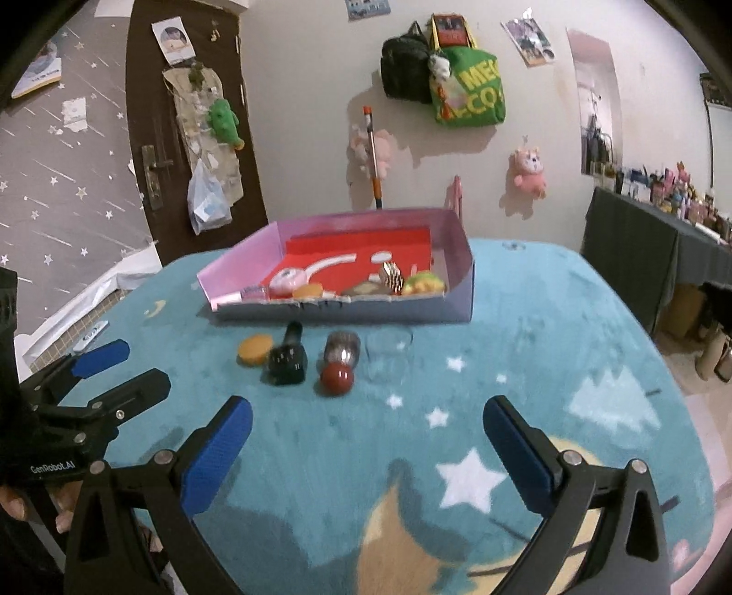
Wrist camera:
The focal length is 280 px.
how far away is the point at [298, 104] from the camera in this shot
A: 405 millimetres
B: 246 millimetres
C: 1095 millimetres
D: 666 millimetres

C: 1095 millimetres

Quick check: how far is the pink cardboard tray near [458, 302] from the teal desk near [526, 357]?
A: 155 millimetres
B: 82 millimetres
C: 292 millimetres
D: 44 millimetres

B: 82 millimetres

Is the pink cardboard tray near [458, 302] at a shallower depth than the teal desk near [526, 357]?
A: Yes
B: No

B: No

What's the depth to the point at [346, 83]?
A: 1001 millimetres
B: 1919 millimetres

A: 1001 millimetres

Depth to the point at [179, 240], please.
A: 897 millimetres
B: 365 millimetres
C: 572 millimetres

A: 897 millimetres

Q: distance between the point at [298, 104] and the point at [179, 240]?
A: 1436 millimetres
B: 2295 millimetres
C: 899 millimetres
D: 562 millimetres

C: 899 millimetres

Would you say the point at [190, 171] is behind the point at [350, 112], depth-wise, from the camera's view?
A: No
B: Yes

A: No

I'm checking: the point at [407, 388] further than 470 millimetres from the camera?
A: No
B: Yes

A: No

